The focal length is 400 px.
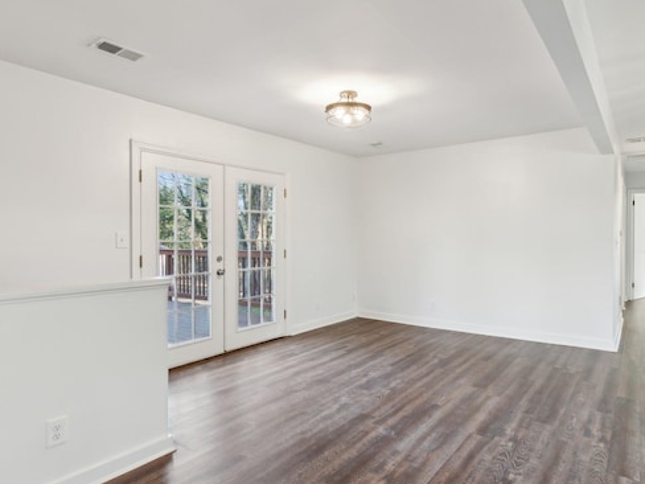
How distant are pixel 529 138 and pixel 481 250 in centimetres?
154

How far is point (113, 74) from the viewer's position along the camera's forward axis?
3.32 meters

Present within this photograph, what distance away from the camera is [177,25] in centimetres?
252

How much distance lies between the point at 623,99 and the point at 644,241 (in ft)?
24.6

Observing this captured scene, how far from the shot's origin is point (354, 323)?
20.1 ft

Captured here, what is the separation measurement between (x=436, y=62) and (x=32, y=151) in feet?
10.3

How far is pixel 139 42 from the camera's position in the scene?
2770 mm

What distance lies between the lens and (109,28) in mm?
2590

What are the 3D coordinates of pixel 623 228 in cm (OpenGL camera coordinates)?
(538, 25, -684)

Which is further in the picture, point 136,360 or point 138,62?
point 138,62

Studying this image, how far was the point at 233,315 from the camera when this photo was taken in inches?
186

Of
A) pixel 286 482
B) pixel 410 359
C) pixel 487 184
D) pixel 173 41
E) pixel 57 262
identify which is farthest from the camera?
pixel 487 184

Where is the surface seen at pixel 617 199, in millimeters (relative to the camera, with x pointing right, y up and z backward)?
(3909, 567, -5063)

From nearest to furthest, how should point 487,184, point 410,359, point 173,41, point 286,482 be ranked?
1. point 286,482
2. point 173,41
3. point 410,359
4. point 487,184

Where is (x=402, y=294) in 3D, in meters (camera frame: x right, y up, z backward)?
(1.24, -0.81, -6.12)

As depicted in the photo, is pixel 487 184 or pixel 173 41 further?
pixel 487 184

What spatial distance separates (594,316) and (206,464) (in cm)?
440

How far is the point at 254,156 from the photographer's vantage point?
4.98m

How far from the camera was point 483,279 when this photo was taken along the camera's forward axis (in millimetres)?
5295

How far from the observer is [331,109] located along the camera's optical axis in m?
3.67

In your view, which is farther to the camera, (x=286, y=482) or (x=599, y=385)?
(x=599, y=385)

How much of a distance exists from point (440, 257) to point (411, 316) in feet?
3.37

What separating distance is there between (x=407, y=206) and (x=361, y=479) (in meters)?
4.41
